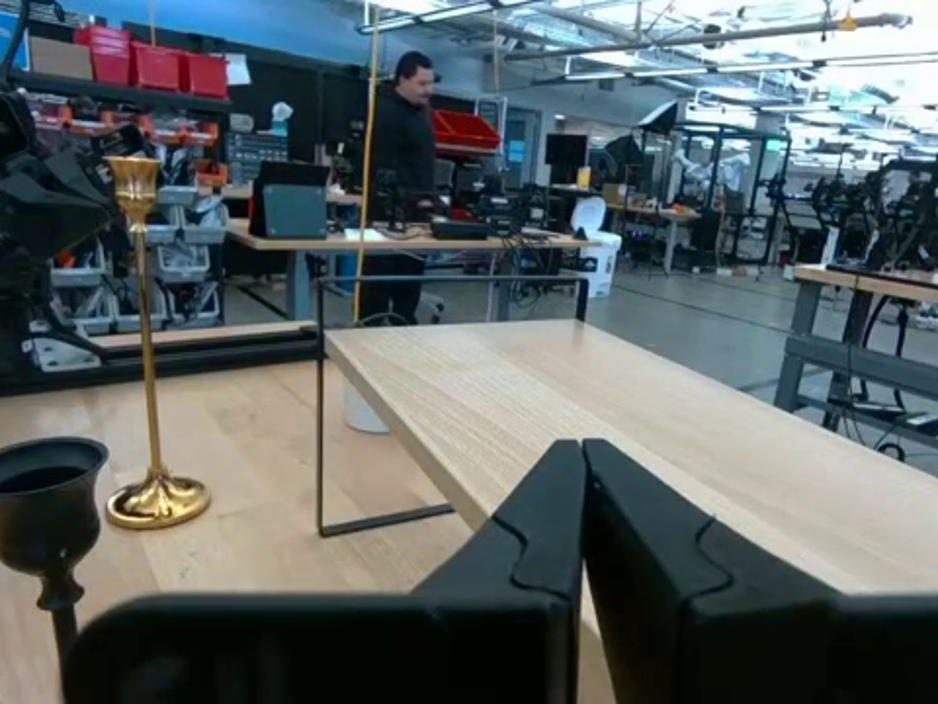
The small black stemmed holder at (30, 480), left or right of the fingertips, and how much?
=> 147 mm to the left
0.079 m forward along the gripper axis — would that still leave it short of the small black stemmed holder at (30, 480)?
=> No
